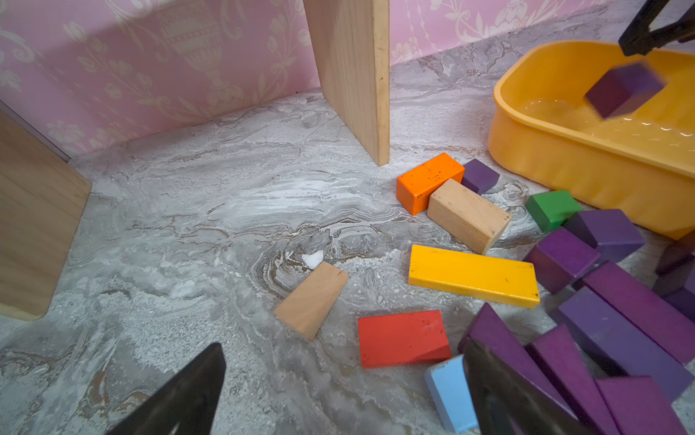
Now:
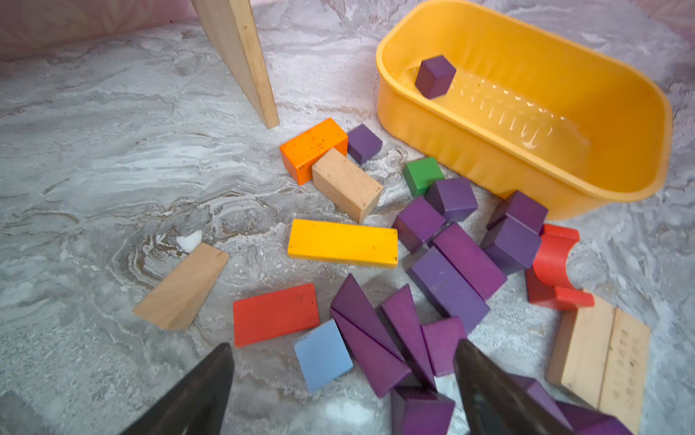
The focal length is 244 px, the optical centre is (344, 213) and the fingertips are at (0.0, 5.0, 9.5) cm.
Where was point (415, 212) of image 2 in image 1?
[558, 243]
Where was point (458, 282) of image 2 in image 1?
[631, 333]
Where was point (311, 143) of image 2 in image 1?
[428, 174]
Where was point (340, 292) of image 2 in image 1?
[478, 321]
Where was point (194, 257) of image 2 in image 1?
[318, 273]
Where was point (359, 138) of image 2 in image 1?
[474, 172]
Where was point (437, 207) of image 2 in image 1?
[587, 240]
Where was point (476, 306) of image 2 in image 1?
[670, 370]
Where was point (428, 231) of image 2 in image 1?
[579, 266]
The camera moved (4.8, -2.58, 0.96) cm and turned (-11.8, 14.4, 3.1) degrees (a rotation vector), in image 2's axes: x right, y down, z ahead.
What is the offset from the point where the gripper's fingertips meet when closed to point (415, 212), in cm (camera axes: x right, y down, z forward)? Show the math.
In image 1: (558, 243)
Lens distortion: small
Without the rotation = (558, 243) rotated by (11.8, -14.4, -3.1) degrees = (467, 183)
Shift in x = 467 − 415 = 52 px
Pixels from centre = 467 − 344 = 123 px
Depth = (focal length × move right − pixels from centre × move ahead) ÷ shift = (244 × 4.8 − 123 × 0.96) ÷ 52 = (1171.2 − 118.08) ÷ 52 = 1053.12 ÷ 52 = 20.3 cm
Right of the camera = (x − centre x) × depth ÷ focal length = (415 − 344) × 20.3 ÷ 244 = 5.9 cm
Down from the camera = (y − centre y) × depth ÷ focal length = (212 − 213) × 20.3 ÷ 244 = -0.1 cm
From the fingertips = (right, down, depth) − fingertips = (5.9, -0.1, 20.3) − (0.0, 5.0, 9.5) = (5.9, -5.1, 10.8) cm
Between the fingers? no
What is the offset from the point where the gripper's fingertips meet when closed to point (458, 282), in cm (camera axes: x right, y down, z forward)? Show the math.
In image 1: (631, 333)
Lens distortion: small
Without the rotation = (631, 333) rotated by (11.8, -14.4, -3.1) degrees = (508, 248)
Shift in x = 508 − 458 = 50 px
Pixels from centre = 508 − 344 = 164 px
Depth = (focal length × move right − pixels from centre × move ahead) ÷ shift = (244 × 4.8 − 164 × 0.96) ÷ 50 = (1171.2 − 157.44) ÷ 50 = 1013.76 ÷ 50 = 20.3 cm
Right of the camera ≈ 9.4 cm
Down from the camera ≈ 5.3 cm
From the fingertips = (right, down, depth) − fingertips = (9.4, 5.3, 20.3) − (0.0, 5.0, 9.5) = (9.4, 0.3, 10.8) cm
Between the fingers? no
